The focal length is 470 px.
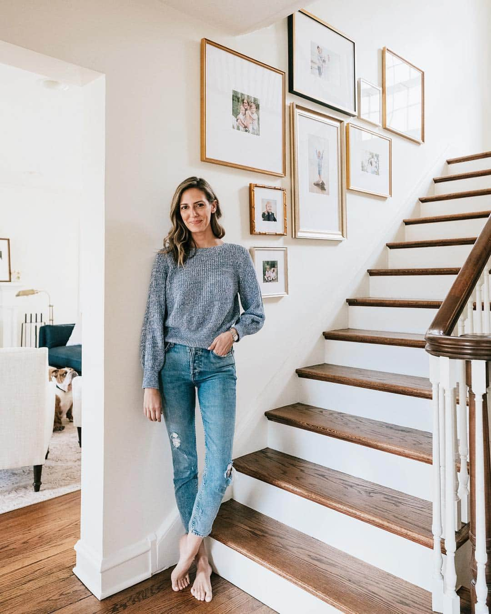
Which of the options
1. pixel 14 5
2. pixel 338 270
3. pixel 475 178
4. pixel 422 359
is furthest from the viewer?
pixel 475 178

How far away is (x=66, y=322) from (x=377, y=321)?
523 cm

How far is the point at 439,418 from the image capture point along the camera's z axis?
4.65 ft

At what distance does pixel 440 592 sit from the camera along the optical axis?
4.76 feet

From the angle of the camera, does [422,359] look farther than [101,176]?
Yes

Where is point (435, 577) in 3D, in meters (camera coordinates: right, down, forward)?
(0.59, 0.83, 1.46)

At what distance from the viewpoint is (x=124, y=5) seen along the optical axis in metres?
1.88

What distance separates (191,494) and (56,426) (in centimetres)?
243

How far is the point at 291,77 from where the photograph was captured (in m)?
2.56

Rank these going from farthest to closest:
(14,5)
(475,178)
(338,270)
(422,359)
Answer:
(475,178) > (338,270) > (422,359) > (14,5)

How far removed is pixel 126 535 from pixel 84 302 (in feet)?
3.20

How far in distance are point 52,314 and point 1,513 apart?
4450 millimetres

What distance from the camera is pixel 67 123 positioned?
4.12m

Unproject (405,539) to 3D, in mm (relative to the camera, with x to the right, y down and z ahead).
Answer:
(557, 810, 1647)

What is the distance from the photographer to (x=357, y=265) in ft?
10.0

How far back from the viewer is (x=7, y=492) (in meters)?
2.81

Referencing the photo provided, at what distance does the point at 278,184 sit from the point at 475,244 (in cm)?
116

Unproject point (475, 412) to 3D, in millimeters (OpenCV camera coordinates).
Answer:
(667, 305, 1372)

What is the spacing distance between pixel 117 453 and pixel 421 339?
1.57 meters

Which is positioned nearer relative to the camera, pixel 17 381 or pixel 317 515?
pixel 317 515

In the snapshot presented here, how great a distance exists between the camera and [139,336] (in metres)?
1.97

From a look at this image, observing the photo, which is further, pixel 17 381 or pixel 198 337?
pixel 17 381

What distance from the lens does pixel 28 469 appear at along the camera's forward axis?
317 cm
